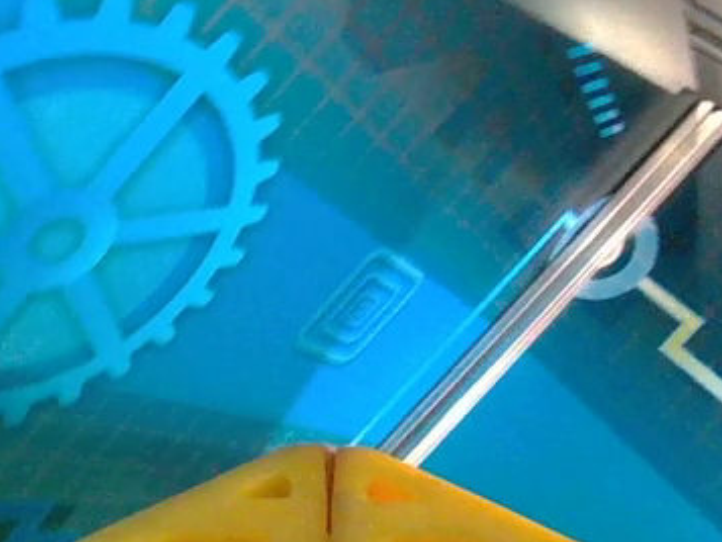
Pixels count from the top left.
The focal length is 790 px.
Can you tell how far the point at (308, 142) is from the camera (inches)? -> ~19.6 inches
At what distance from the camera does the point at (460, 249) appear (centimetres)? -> ~73.9 centimetres
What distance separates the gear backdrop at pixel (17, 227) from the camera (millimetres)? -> ~389 millimetres
